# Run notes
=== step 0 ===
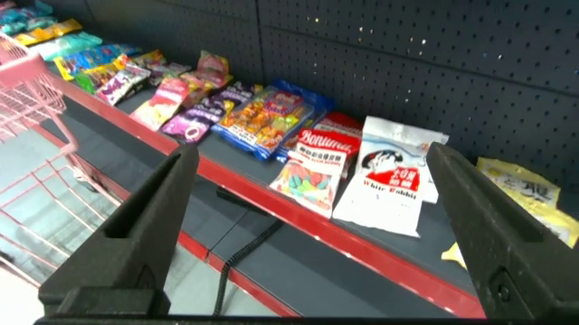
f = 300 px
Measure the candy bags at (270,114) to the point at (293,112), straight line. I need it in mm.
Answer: 51
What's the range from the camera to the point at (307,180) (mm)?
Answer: 538
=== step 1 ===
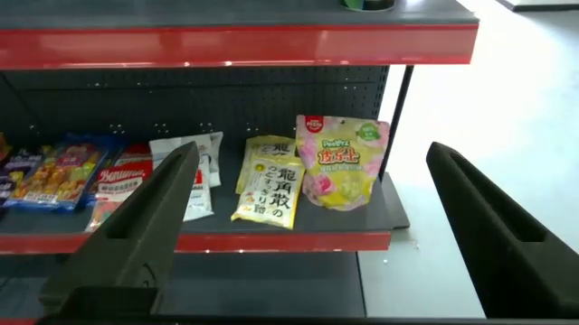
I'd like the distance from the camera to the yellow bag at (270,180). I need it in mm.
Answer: 670
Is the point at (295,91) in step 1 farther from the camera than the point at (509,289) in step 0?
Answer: yes
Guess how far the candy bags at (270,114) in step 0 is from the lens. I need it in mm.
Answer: 660
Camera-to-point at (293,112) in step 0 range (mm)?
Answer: 665
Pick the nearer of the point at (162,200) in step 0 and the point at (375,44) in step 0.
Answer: point at (162,200) in step 0
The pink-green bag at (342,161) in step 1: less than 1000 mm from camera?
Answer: yes
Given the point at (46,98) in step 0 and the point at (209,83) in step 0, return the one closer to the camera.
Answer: point at (46,98) in step 0
